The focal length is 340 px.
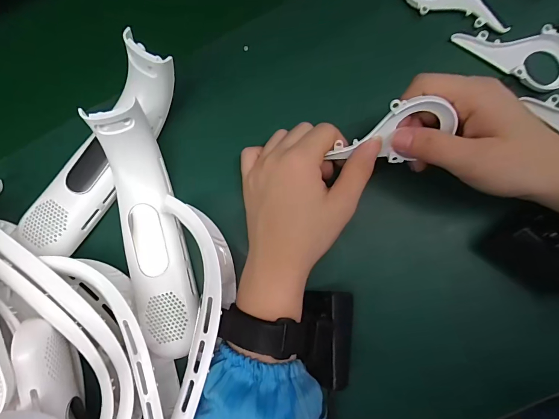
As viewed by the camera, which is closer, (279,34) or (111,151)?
(111,151)

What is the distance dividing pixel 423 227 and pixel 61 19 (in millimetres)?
423

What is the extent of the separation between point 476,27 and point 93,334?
15.26 inches

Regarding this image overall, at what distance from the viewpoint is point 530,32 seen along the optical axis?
11.74 inches

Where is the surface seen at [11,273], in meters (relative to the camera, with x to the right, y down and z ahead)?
(-0.205, 0.049, 0.236)

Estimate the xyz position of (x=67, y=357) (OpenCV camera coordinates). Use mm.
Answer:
(-172, 120, 249)

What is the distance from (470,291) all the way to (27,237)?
14.78 inches

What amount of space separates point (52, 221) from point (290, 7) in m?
0.277

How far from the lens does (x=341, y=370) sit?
23.9 centimetres

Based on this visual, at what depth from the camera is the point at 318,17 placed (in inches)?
12.38

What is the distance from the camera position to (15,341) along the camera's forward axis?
0.219 m

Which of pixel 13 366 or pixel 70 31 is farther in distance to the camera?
pixel 70 31

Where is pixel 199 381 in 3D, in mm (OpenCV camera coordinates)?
(-57, 122, 225)

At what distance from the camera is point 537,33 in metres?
0.297

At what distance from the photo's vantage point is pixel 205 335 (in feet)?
0.758

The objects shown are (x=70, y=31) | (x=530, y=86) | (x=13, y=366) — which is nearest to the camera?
(x=13, y=366)

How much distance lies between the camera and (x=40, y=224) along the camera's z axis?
0.263 meters

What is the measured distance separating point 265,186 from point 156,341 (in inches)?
5.83

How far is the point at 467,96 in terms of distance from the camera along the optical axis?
0.228m

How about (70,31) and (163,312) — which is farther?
(70,31)

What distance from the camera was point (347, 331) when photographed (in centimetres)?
25.4

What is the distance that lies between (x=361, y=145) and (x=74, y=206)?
234 millimetres

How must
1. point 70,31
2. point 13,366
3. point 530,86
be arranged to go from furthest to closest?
1. point 70,31
2. point 530,86
3. point 13,366
